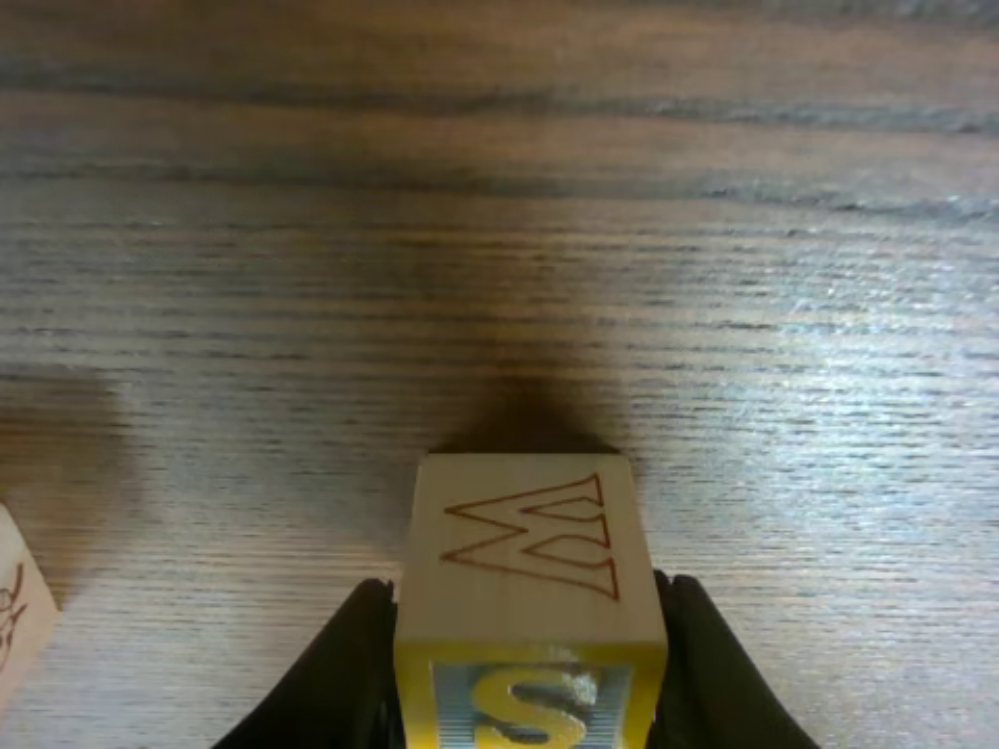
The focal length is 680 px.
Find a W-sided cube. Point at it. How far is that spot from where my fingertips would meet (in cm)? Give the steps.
Where the fingertips would meet: pixel (487, 619), depth ≈ 9.5 cm
W-sided cube: pixel (529, 641), depth ≈ 6.9 cm
Ahead = object depth − fingertip depth = 6.9 − 9.5 = -2.6 cm
Right of the fingertips ≈ 0.4 cm
Down from the fingertips ≈ -0.7 cm
Straight-line distance = √(ahead² + right² + down²) = √((-2.6)² + 0.4² + (-0.7)²) = 2.7 cm
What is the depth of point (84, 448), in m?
0.097
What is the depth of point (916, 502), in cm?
10.1
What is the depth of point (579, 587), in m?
0.075
